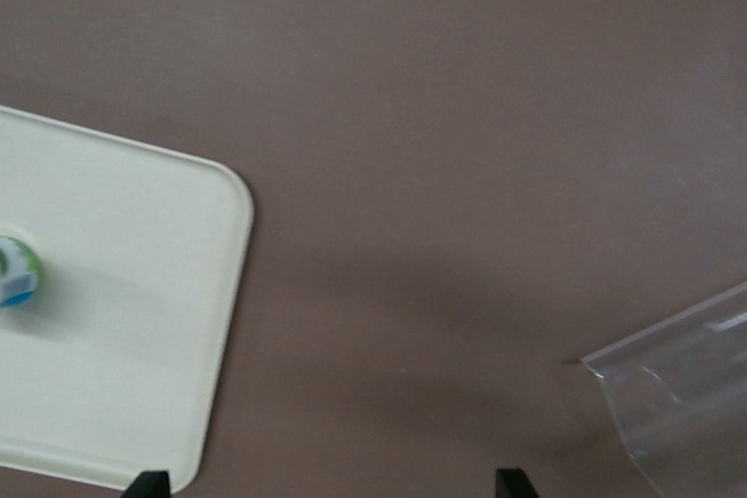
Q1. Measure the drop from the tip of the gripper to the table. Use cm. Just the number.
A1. 26.5

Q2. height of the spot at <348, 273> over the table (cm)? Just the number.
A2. 0.0

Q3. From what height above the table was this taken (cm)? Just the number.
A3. 40.4

